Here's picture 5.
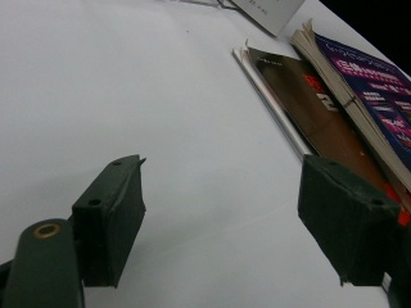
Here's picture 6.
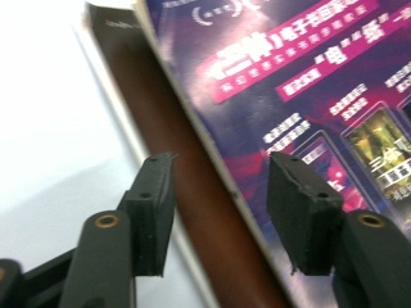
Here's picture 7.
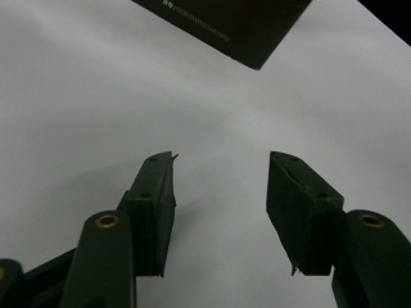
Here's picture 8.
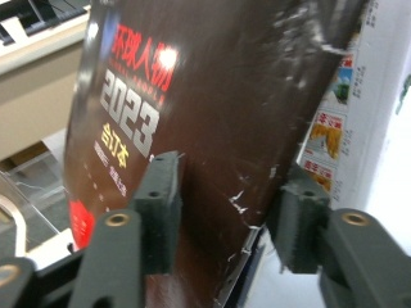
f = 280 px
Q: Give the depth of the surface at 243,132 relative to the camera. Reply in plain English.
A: 8.5 centimetres or so.
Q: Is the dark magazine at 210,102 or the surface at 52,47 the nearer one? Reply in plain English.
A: The dark magazine at 210,102 is closer.
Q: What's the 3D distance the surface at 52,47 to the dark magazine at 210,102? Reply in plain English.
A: Roughly 135.8 centimetres in a straight line.
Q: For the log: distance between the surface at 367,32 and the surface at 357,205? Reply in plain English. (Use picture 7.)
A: It's about 31.9 centimetres.
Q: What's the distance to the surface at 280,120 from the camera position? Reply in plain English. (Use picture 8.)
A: It's about 7.7 centimetres away.
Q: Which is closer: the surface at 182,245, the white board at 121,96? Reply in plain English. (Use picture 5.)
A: The surface at 182,245, it seems.
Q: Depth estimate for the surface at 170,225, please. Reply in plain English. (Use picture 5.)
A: About 12.8 centimetres.
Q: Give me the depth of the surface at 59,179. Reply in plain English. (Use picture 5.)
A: Depth: 11.9 centimetres.
